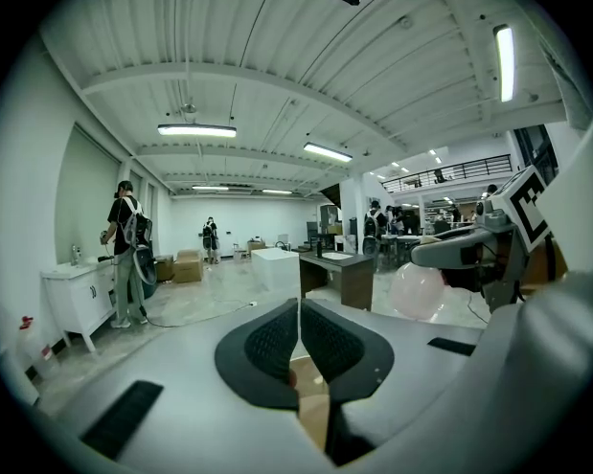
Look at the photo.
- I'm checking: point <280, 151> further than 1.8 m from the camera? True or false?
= True
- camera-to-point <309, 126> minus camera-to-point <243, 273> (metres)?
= -1.44
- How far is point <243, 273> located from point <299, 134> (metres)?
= 3.59
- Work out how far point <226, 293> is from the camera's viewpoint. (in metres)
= 2.43
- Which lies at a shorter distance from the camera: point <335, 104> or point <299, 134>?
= point <335, 104>
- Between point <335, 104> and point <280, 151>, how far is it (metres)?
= 1.90
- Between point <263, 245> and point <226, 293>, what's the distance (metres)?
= 3.16
